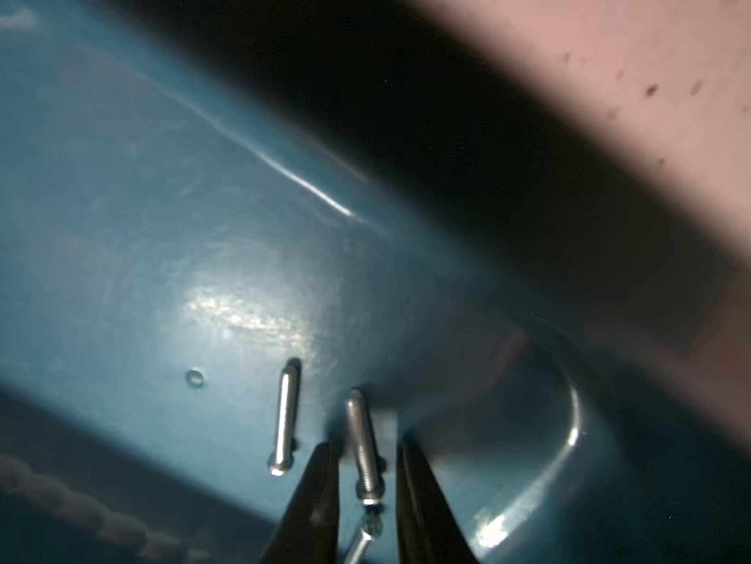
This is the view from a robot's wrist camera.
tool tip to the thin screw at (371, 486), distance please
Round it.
roughly 1 cm
